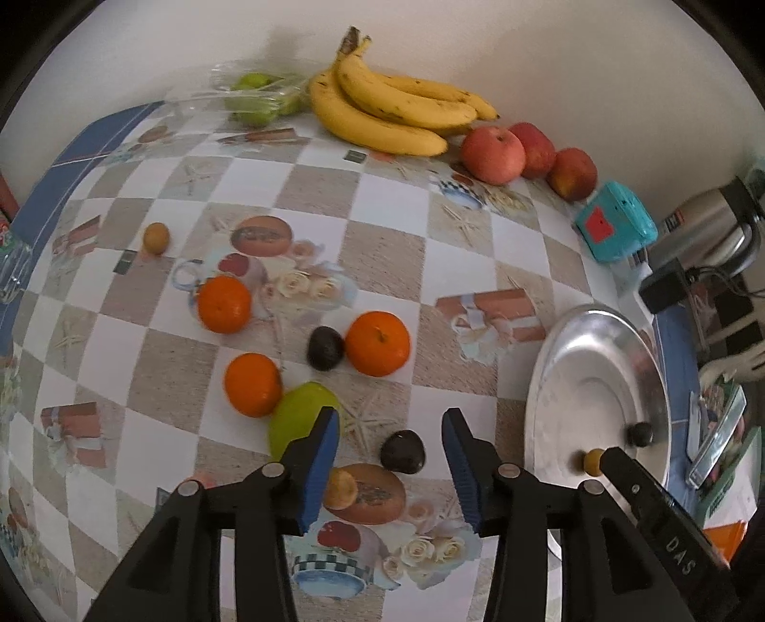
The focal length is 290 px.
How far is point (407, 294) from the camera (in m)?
0.22
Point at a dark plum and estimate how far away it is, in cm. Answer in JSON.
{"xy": [403, 451], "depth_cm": 16.0}
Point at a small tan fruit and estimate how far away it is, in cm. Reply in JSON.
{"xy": [341, 488], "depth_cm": 14.3}
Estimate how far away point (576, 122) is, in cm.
28.2
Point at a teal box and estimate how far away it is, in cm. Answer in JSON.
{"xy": [615, 227], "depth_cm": 25.0}
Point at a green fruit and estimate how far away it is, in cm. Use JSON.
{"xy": [301, 417], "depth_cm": 14.1}
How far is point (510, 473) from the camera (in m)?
0.07
